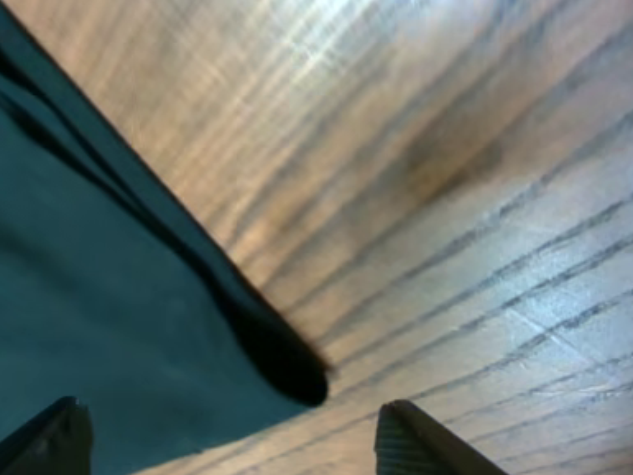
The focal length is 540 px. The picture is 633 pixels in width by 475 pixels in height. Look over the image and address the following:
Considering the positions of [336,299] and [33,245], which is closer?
[336,299]

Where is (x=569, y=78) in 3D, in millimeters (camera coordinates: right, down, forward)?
(43, -28, 99)

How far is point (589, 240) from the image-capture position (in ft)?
0.371

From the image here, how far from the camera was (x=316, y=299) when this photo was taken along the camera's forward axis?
0.143m

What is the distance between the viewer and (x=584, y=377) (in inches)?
5.10

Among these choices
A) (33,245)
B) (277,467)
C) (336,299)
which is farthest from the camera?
(277,467)

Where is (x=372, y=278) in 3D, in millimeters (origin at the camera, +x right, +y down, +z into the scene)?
(13, 10, 134)

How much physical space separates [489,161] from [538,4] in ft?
0.096

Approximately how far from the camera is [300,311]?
14.7 centimetres

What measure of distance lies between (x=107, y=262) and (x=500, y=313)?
111 millimetres

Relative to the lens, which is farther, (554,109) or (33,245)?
(33,245)

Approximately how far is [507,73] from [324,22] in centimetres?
3.5

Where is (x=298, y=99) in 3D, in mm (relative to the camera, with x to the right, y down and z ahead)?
(-4, -30, 116)

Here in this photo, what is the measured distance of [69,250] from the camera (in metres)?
0.162

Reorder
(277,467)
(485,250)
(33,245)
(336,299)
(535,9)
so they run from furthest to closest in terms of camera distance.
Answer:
(277,467) → (33,245) → (336,299) → (485,250) → (535,9)

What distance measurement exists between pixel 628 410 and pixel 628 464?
17 millimetres

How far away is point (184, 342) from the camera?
166 mm

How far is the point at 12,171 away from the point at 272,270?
0.087 m

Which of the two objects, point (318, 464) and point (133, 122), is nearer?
point (133, 122)

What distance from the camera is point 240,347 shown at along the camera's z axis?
0.161 m

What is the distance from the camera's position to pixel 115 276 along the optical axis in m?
0.161

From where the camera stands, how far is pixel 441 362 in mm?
140

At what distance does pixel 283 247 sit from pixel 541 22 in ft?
0.241
